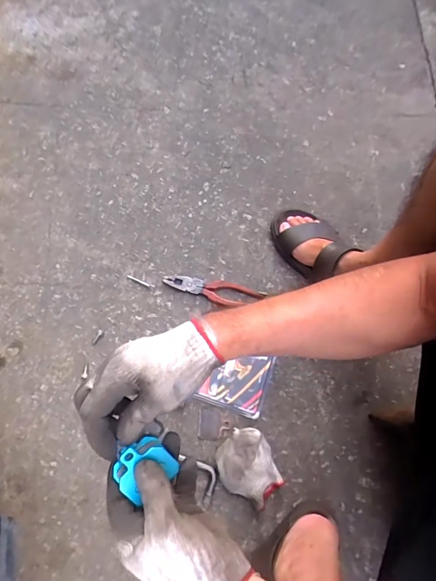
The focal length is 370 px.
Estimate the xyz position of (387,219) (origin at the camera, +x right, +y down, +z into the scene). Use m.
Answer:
(0.354, -0.148, 0.768)

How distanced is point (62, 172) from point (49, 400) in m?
0.47

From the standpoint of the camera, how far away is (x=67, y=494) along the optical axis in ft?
2.00

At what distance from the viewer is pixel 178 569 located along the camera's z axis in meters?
0.28

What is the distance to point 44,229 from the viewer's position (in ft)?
2.46

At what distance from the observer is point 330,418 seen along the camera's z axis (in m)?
0.65

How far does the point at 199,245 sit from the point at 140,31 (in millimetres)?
620

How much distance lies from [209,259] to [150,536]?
51.2 cm

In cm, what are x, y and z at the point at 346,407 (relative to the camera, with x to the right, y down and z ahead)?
(22.8, 20.8, 65.4)

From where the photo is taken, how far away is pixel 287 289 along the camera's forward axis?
723 millimetres

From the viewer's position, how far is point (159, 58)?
0.89 meters

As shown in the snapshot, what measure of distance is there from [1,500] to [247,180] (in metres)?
0.75

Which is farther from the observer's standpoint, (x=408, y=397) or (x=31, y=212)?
(x=31, y=212)

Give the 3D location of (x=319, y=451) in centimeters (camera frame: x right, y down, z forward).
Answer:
(17.4, 27.8, 63.2)

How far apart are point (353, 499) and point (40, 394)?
0.57 meters

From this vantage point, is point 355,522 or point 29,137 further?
point 29,137

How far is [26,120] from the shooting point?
82.3cm

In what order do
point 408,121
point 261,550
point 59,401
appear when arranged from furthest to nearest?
point 408,121 > point 59,401 > point 261,550

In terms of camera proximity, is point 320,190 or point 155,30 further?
point 155,30

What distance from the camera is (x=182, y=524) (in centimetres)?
29.2

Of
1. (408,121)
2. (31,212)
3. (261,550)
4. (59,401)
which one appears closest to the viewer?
(261,550)

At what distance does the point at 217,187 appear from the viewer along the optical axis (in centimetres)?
78.9

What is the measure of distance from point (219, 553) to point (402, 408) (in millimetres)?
475
